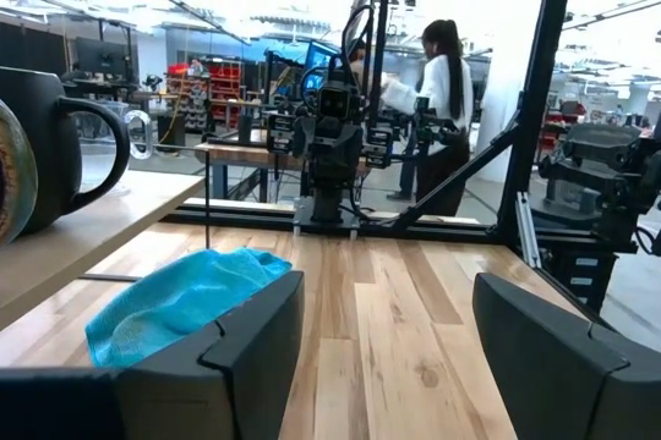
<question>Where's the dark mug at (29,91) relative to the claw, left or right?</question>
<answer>left</answer>
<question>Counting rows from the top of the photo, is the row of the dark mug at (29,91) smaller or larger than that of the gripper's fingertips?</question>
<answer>smaller</answer>
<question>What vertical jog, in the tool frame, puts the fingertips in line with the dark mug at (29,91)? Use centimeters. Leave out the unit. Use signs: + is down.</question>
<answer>-5.0</answer>
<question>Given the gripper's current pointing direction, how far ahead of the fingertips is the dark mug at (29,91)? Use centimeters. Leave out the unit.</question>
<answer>15.7</answer>
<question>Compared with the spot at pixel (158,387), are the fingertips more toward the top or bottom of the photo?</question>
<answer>top</answer>
